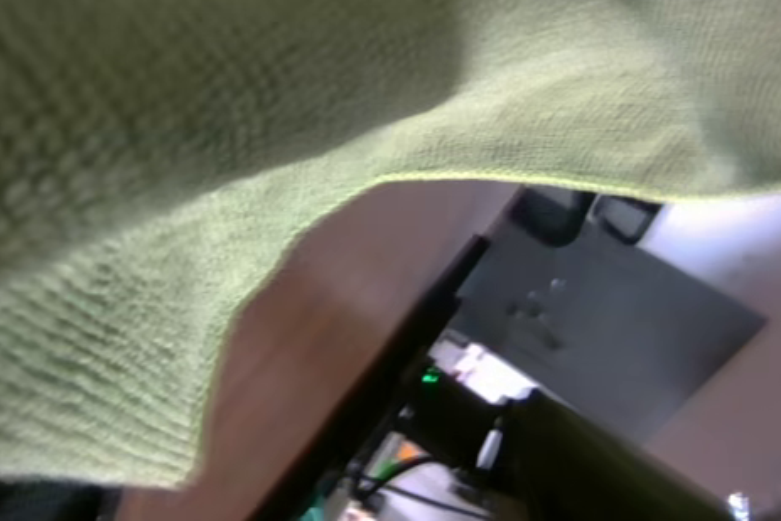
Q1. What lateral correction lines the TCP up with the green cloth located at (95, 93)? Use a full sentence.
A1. To line the gripper up with the green cloth located at (95, 93), it needs to move 2.1 cm left.

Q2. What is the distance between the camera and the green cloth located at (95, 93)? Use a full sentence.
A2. The z-distance from the camera to the green cloth located at (95, 93) is 5.5 cm.

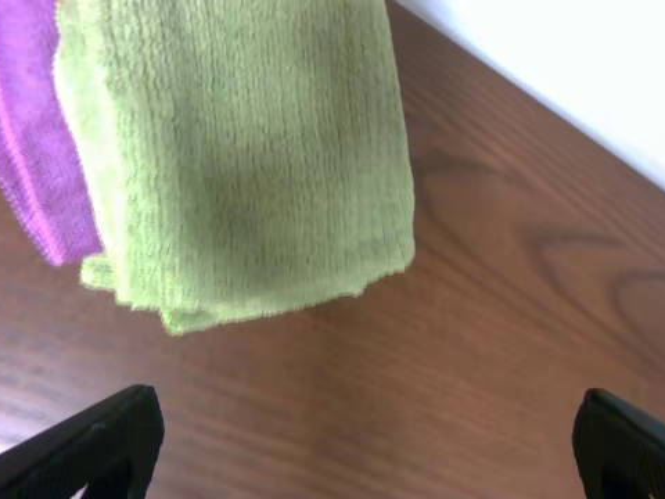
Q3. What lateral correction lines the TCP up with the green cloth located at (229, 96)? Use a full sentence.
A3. To line the gripper up with the green cloth, it needs to move 5.4 cm left.

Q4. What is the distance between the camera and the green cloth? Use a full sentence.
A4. The z-distance from the camera to the green cloth is 18.0 cm.

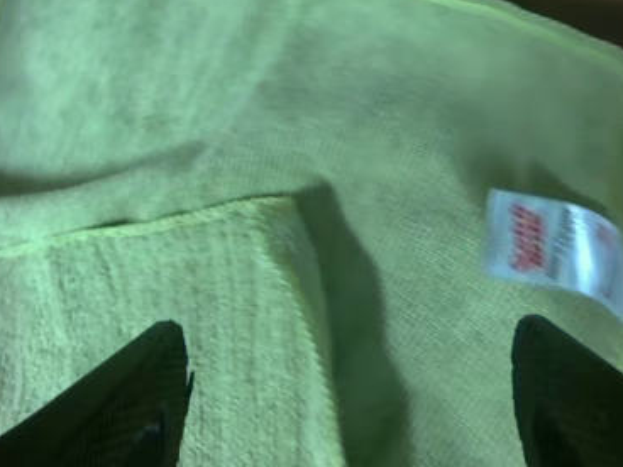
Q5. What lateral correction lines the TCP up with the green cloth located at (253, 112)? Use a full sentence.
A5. To line the gripper up with the green cloth located at (253, 112), it needs to move 3.0 cm left.

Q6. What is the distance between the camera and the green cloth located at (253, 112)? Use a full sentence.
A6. The z-distance from the camera to the green cloth located at (253, 112) is 18.4 cm.

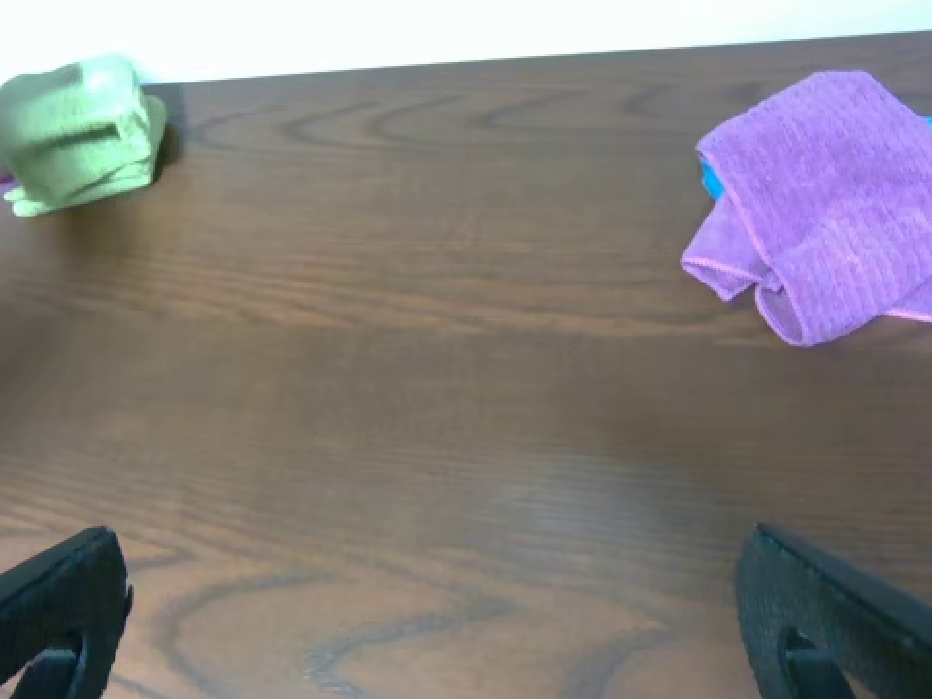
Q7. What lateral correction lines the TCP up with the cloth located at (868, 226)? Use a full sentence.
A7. To line the gripper up with the cloth located at (868, 226), it needs to move 27.3 cm right.

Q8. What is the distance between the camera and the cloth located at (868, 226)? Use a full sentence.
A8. The z-distance from the camera to the cloth located at (868, 226) is 38.3 cm.

